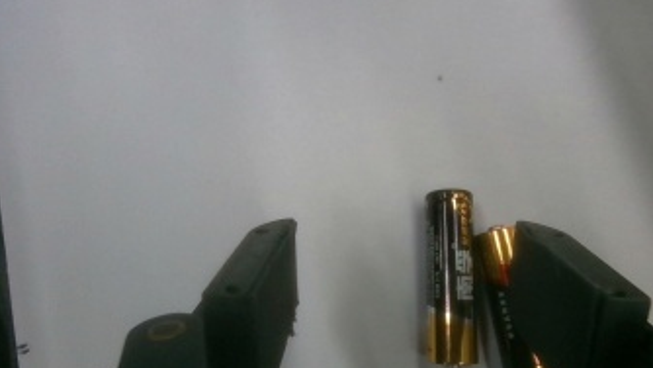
### Do you know how wide the cylindrical battery at <450, 304> is?
0.011 m

### How much length does the cylindrical battery at <450, 304> have?
1. 0.027 m
2. 0.047 m
3. 0.083 m
4. 0.016 m
2.

### Camera-to-cylindrical battery at <450, 304> range?
1. 0.113 m
2. 0.189 m
3. 0.316 m
4. 0.067 m
1.

